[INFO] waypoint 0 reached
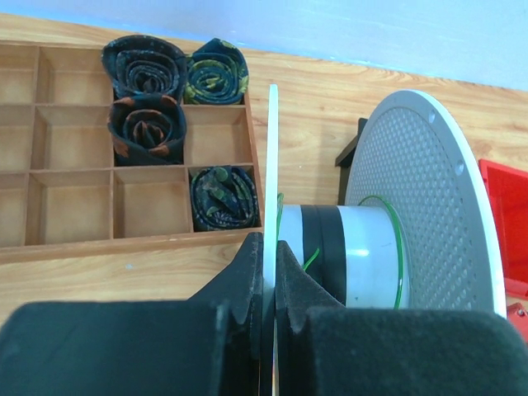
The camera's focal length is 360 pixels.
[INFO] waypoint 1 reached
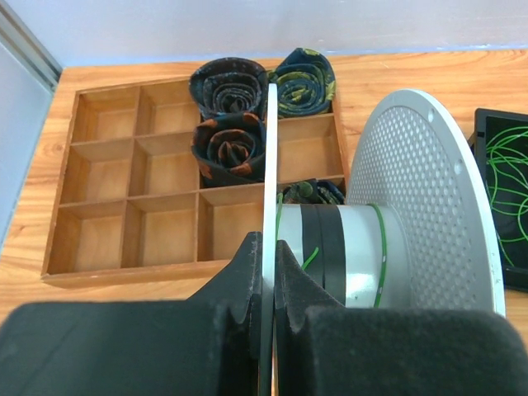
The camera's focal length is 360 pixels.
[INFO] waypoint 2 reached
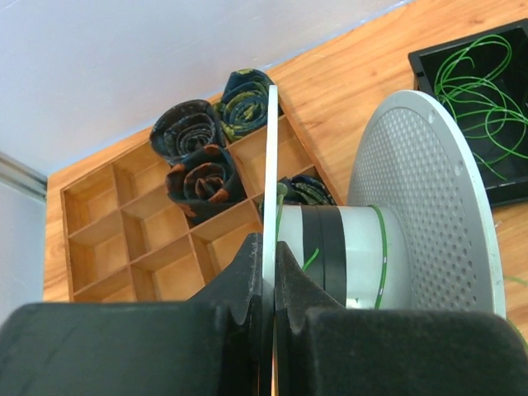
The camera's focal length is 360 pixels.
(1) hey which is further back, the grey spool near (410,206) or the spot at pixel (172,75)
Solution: the spot at pixel (172,75)
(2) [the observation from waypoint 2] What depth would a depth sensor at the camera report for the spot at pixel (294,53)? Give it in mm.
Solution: roughly 554 mm
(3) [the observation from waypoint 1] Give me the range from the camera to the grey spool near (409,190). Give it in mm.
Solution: roughly 151 mm
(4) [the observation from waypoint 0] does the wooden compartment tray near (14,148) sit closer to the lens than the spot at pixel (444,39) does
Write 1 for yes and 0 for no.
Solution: 1
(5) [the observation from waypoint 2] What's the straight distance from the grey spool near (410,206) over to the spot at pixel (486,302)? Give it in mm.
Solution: roughly 59 mm
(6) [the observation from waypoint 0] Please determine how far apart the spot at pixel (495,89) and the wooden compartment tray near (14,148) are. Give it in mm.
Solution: roughly 807 mm
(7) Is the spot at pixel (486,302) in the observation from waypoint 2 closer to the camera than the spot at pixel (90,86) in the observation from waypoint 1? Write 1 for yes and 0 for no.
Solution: 1
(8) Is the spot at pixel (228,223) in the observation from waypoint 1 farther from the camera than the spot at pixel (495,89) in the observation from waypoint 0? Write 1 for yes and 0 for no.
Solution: 0
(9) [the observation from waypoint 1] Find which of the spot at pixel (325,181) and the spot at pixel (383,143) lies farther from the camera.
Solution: the spot at pixel (325,181)
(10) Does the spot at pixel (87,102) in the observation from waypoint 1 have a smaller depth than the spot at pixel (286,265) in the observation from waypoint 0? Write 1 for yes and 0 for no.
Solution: 0
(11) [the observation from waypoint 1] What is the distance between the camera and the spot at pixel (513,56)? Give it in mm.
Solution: roughly 495 mm
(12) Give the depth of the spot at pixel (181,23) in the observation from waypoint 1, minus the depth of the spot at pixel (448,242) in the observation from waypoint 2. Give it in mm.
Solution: 380 mm
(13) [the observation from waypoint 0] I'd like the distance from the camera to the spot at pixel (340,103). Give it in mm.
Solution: roughly 579 mm
